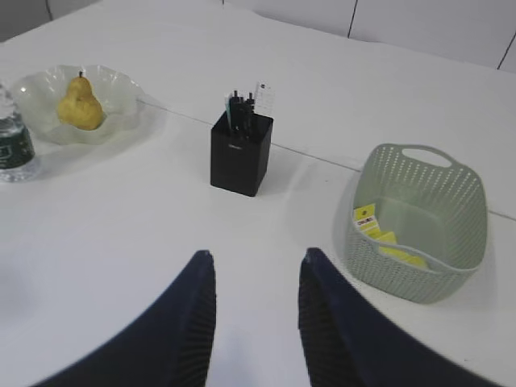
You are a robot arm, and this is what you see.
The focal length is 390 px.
(1) how far to the holder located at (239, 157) from the fingertips
A rough figure will do.
Solution: That's about 44 cm.
